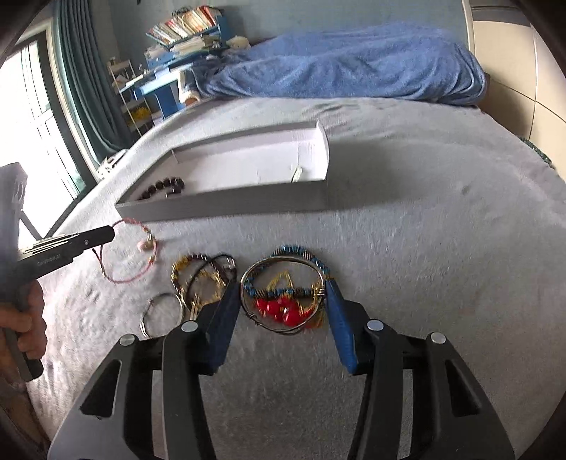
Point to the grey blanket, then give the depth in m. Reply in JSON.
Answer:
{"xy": [442, 248], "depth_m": 0.154}

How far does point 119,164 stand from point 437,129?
852mm

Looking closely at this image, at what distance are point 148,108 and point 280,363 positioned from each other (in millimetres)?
2416

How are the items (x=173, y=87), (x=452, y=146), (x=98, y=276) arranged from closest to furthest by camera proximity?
1. (x=98, y=276)
2. (x=452, y=146)
3. (x=173, y=87)

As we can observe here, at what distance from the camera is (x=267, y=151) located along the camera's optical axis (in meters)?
0.34

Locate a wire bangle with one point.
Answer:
[283, 293]

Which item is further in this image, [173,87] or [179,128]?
[173,87]

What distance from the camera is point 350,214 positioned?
0.674ft

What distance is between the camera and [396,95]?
597 millimetres

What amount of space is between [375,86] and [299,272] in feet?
2.62

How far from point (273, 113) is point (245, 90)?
423 mm

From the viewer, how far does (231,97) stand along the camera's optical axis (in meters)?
0.84

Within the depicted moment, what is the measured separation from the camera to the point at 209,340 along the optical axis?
7.2cm

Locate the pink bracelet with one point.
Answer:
(134, 276)

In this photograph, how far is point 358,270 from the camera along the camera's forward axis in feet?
0.53

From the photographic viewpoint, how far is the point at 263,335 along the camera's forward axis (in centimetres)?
13.6

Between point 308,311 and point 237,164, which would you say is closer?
point 308,311

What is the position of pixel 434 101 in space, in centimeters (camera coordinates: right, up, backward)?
(58.0, 49.4, -55.2)

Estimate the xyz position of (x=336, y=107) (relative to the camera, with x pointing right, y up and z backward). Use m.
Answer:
(0.147, 0.328, -0.495)

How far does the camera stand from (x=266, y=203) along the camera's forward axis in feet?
0.70

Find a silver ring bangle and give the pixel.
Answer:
(162, 315)
